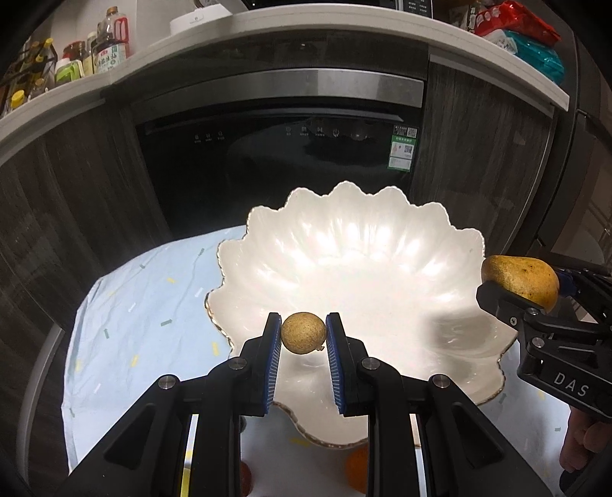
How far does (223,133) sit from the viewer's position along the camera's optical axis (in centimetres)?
37.8

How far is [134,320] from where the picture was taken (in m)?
0.218

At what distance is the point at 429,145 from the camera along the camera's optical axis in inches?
13.16

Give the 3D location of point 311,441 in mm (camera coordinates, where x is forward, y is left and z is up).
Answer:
(97, -4, -95)

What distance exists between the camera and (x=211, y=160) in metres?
0.422

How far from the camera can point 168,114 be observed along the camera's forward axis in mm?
348

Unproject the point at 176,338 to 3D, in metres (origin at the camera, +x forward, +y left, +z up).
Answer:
(0.209, 0.131, -0.081)

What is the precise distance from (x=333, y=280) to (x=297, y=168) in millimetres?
253

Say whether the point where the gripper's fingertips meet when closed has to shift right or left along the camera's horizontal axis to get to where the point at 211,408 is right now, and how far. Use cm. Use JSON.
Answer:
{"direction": "left", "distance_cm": 2.5}

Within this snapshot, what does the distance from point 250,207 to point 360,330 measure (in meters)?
0.377

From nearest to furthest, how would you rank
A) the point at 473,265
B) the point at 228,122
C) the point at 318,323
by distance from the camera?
the point at 318,323
the point at 473,265
the point at 228,122

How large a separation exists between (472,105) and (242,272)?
0.445 meters

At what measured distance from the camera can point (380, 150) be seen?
14.26 inches

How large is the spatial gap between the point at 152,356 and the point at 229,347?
0.087 m

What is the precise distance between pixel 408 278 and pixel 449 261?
56 mm

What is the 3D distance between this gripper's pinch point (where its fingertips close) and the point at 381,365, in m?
0.064

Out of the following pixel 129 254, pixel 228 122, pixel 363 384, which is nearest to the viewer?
pixel 363 384

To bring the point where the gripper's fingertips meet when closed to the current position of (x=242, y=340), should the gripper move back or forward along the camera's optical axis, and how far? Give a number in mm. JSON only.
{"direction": "forward", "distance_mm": 30}

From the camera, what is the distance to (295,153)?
396mm

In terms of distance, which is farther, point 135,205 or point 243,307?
point 135,205

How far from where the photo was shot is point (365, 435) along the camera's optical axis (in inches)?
4.21

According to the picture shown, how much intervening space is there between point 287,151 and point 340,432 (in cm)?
41.6

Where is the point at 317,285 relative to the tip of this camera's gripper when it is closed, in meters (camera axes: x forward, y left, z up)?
(0.125, -0.016, 0.008)

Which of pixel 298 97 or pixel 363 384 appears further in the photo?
pixel 298 97

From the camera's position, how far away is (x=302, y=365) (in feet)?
0.586

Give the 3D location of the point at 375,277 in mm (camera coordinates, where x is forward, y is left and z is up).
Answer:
(260, -82, -20)

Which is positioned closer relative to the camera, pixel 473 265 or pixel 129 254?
pixel 473 265
